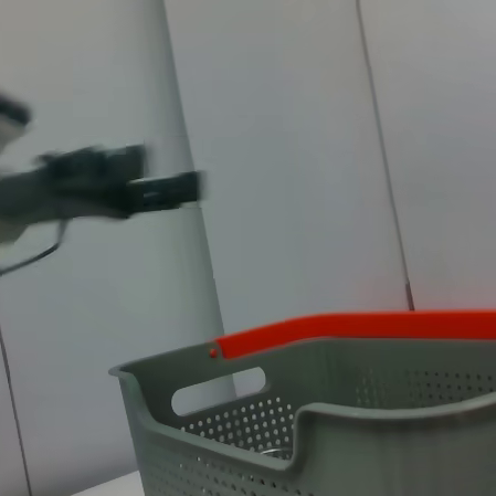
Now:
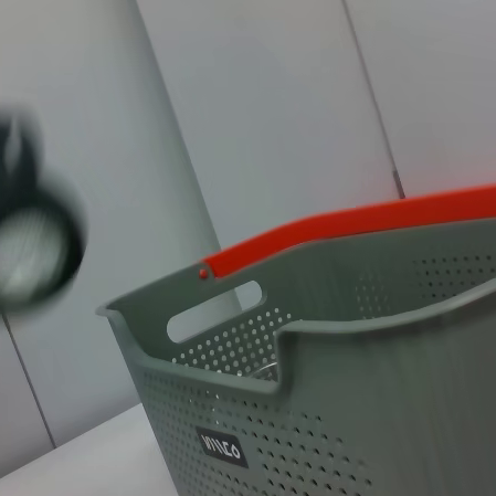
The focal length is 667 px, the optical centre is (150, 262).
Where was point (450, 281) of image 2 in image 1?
[450, 395]
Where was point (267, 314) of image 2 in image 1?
[269, 402]
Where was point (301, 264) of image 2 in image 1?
[307, 358]
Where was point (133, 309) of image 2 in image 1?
[145, 375]
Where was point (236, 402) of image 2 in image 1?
[243, 476]
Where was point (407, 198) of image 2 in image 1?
[415, 310]
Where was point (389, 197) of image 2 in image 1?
[400, 306]
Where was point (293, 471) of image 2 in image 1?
out of view
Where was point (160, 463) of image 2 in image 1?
out of view
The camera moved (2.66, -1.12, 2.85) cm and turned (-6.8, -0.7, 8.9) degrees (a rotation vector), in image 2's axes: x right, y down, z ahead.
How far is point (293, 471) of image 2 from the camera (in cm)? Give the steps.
In image 1: out of view, so can't triangulate
Depth by eye ≈ 37.1 cm
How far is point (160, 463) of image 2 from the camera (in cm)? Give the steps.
In image 1: out of view, so can't triangulate
Depth by eye ≈ 69.4 cm
